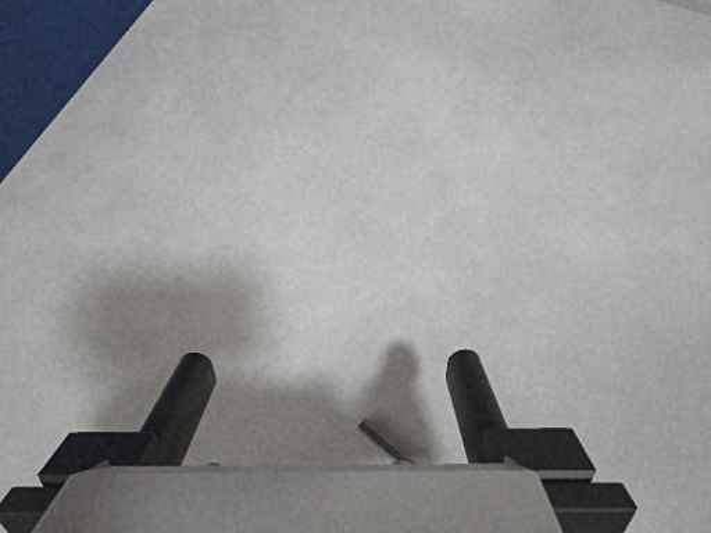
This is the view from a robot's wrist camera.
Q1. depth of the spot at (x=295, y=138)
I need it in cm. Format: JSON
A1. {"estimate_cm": 19.8}

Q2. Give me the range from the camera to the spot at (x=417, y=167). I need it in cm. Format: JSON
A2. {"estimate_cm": 18.7}

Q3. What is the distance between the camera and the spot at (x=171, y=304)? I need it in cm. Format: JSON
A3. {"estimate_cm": 17.7}

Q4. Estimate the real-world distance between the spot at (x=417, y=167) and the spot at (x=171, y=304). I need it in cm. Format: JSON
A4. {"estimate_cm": 13.1}

